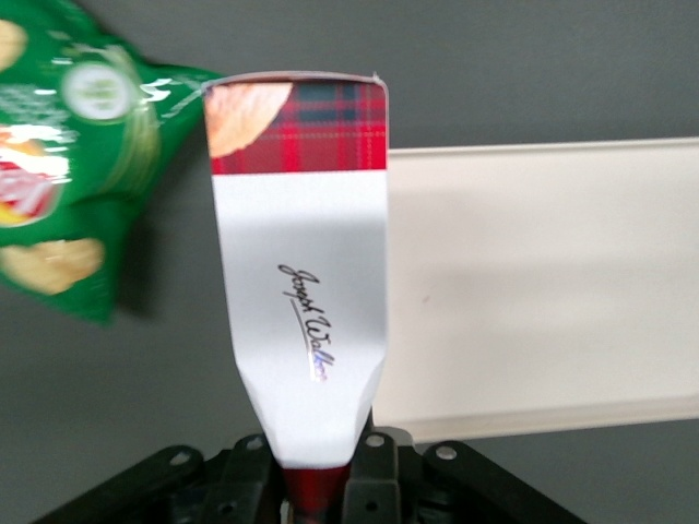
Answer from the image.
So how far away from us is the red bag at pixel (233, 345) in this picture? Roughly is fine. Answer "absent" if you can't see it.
absent
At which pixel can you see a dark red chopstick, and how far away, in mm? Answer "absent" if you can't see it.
absent
Taking depth into account, what's the distance between the spot at pixel (245, 263) and the spot at pixel (452, 356)? Roughly is fine.
333mm
Locate the pale pink-beige tray and estimate the distance from the camera (mm). Answer "absent" if you can't see it.
(546, 273), 388mm
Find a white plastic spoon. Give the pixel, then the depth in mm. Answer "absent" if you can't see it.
absent
